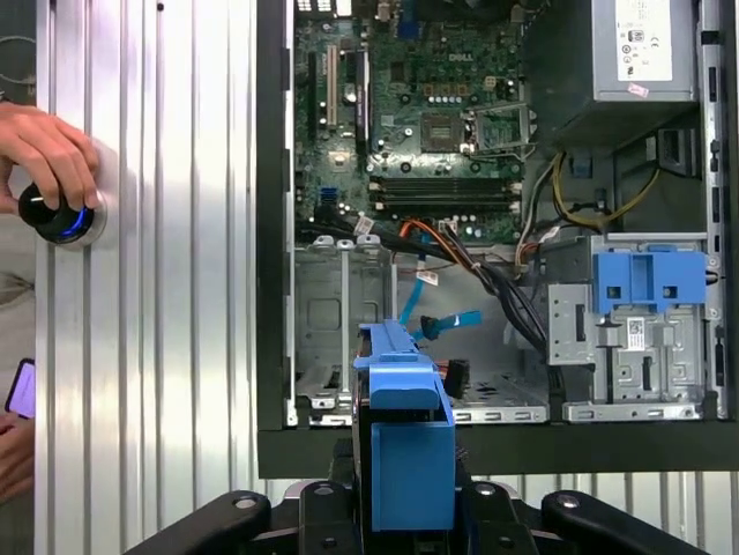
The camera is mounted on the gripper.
the open computer case seen at (273,230) camera distance - 33.1 cm
more distant: the disk seen at (404,445) or the blue-lit knob seen at (58,219) - the blue-lit knob
viewer distance to pixel (453,319) - 31.1 cm
measured depth of pixel (172,335) - 50.3 cm
measured depth of pixel (651,449) - 33.4 cm
viewer distance to pixel (121,156) - 50.8 cm
pixel (596,186) camera range - 50.4 cm
camera-to-pixel (580,412) distance - 33.6 cm
